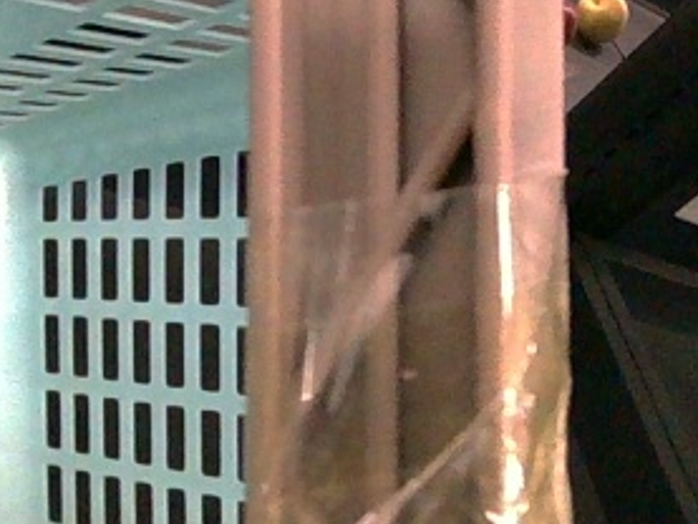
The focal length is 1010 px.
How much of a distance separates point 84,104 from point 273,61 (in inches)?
9.74

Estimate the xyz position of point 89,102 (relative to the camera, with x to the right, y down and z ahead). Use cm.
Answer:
(-7.9, -4.8, 30.2)

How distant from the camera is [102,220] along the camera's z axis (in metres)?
0.332

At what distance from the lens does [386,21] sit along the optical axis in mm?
71

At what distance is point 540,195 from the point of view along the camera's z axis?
7.1 centimetres

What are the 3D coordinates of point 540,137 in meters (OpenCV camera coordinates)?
(0.013, -0.009, 0.071)

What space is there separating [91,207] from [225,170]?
0.204 feet

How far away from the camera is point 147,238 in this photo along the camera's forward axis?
31.9cm

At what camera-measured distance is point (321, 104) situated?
0.237 ft

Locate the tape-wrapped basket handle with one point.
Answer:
(399, 427)

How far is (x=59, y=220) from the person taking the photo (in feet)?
1.136

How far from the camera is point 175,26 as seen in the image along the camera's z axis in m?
0.229

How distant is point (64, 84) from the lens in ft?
0.923
